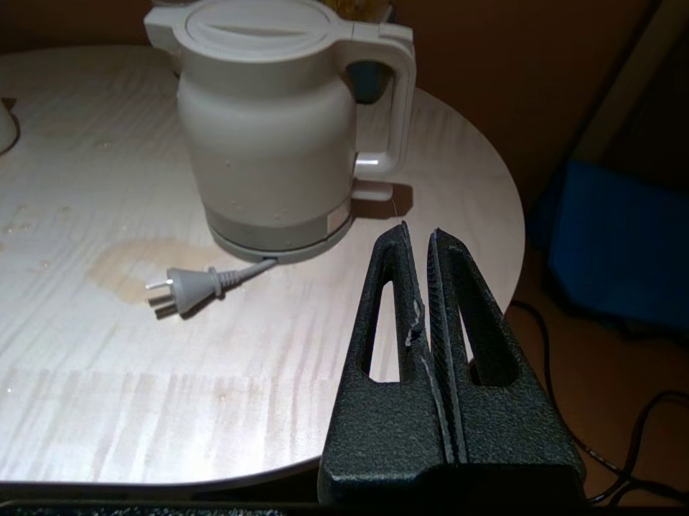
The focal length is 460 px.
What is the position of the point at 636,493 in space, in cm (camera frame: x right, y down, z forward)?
(37.5, 30.3, 55.2)

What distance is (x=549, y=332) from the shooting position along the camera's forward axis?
72.1 centimetres

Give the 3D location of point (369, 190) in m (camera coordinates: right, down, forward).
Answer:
(0.025, -0.062, 0.429)

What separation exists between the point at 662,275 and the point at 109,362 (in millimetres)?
758

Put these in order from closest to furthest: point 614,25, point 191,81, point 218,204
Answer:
point 191,81, point 218,204, point 614,25

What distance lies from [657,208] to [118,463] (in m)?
0.799

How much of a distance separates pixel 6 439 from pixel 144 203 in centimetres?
23.4

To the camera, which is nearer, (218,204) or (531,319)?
(218,204)

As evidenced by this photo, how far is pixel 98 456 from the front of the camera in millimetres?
320

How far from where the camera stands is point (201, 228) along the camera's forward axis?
0.459 metres

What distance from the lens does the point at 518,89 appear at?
731 mm

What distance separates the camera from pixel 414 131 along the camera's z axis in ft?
1.839

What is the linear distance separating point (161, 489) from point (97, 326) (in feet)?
0.491

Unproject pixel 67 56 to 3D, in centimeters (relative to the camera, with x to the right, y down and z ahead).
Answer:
(-38.5, -28.1, 67.9)

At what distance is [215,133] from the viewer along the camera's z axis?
32.4 centimetres

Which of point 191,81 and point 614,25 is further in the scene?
point 614,25

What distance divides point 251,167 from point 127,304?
0.549 ft

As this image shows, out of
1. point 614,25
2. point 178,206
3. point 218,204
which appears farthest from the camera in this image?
point 614,25

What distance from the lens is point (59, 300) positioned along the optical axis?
40.7 cm

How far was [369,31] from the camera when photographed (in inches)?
12.47

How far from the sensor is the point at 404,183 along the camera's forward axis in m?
0.494

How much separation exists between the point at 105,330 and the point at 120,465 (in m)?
0.114
